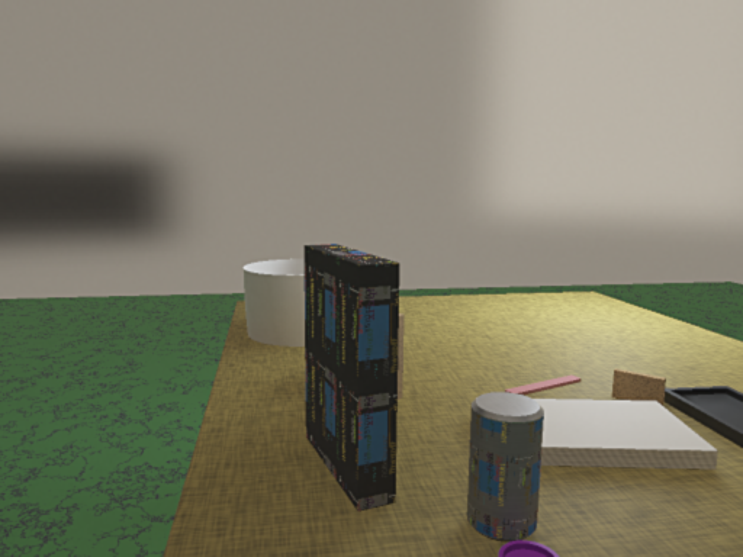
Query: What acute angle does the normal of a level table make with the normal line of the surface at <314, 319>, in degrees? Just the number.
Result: 90
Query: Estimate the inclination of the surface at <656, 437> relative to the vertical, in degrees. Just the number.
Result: 90
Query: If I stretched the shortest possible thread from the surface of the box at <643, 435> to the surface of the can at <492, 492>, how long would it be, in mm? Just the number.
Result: 84
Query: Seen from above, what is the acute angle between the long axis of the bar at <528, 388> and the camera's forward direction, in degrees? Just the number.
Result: 61
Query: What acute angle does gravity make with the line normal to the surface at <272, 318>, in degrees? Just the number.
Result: 87
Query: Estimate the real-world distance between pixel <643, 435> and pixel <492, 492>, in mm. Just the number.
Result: 283
